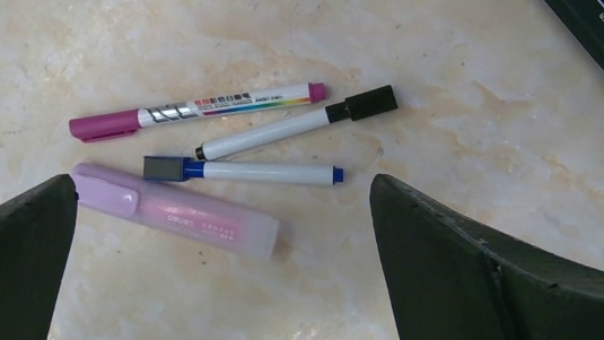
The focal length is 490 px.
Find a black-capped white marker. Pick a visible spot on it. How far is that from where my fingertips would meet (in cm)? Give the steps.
Where the fingertips would meet: pixel (222, 186), depth ≈ 14.9 cm
Black-capped white marker: pixel (288, 127), depth ≈ 24.8 cm
Forward = object depth - fingertip depth = 24.8 - 14.9 = 9.9 cm
Right of the fingertips ≈ 3.0 cm
Down from the fingertips ≈ -1.6 cm
Distance = √(forward² + right² + down²) = √(9.9² + 3.0² + (-1.6)²) = 10.5 cm
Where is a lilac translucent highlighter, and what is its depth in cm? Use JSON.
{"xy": [176, 208], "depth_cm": 25.4}
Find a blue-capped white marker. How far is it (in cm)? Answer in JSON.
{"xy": [241, 170], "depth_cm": 25.2}
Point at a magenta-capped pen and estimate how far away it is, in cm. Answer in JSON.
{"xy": [198, 115], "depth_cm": 25.9}
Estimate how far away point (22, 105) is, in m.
0.29
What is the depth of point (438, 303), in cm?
10.1
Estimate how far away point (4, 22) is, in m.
0.30
